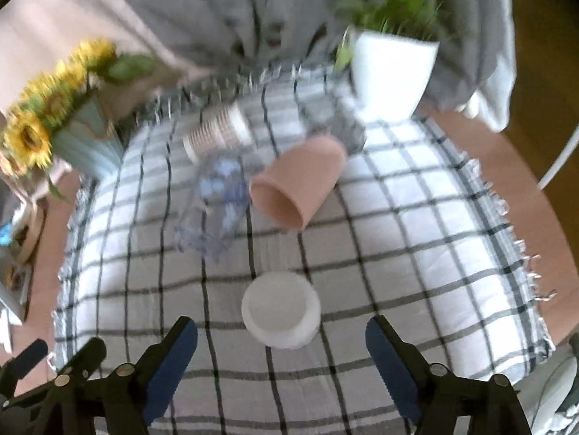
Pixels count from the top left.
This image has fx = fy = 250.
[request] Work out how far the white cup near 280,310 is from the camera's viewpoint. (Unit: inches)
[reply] 7.2 in or so.
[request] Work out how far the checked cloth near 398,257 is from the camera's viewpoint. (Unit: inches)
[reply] 9.9 in or so.
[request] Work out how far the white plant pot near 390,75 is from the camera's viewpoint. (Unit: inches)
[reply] 10.3 in or so.
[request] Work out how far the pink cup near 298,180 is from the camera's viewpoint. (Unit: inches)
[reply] 9.1 in or so.
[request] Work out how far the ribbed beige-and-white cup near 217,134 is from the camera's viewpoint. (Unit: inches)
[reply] 12.0 in or so.
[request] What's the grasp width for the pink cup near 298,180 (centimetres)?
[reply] 6.7 cm wide.
